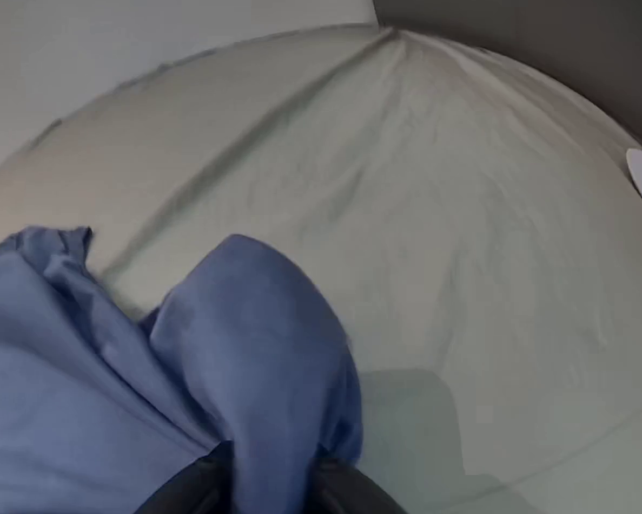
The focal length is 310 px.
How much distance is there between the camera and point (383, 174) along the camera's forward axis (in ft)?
0.557

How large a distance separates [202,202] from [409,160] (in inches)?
4.93

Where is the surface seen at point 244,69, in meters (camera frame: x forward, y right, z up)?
(0.375, -0.091, 0.264)

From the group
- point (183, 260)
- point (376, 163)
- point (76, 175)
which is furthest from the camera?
point (76, 175)

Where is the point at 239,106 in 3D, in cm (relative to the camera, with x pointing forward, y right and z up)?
(27.0, -7.1, 14.7)

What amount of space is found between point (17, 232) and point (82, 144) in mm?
193

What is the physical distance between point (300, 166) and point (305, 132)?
0.044m

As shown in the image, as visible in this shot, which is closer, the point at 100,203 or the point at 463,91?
the point at 100,203

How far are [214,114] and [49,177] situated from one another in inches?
10.77

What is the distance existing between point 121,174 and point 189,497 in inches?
10.49

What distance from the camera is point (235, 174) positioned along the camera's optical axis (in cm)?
18.8

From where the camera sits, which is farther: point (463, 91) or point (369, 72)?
point (369, 72)

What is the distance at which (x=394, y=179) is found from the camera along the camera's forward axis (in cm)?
16.7

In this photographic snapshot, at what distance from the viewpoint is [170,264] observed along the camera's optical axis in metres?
0.147

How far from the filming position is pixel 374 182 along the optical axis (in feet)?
0.545

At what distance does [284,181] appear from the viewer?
174 millimetres

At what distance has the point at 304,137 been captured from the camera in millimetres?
205

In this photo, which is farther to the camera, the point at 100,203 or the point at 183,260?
the point at 100,203

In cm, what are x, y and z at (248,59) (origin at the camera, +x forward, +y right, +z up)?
(41.8, -9.6, 31.3)

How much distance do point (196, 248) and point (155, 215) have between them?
0.053 meters

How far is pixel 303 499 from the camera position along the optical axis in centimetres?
7.1

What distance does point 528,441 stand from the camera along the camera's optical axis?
0.271ft

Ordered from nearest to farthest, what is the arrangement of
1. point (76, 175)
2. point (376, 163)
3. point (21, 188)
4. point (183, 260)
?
point (183, 260)
point (376, 163)
point (76, 175)
point (21, 188)
